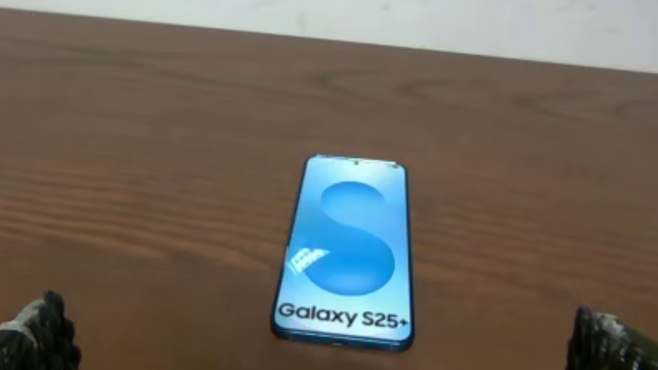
Sideways distance, fingertips to the phone, in inches? Answer in JSON. Positive means left.
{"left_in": -0.4}
